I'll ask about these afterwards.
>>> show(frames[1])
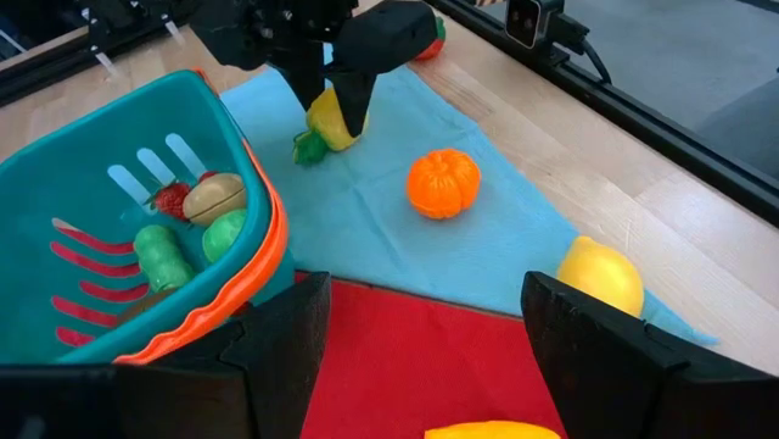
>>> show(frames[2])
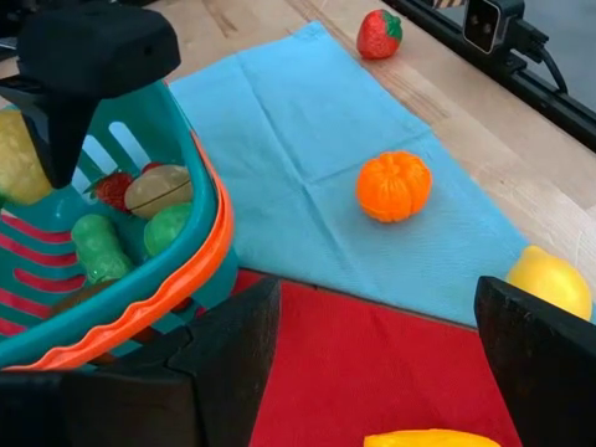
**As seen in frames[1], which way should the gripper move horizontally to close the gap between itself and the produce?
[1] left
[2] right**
[2]

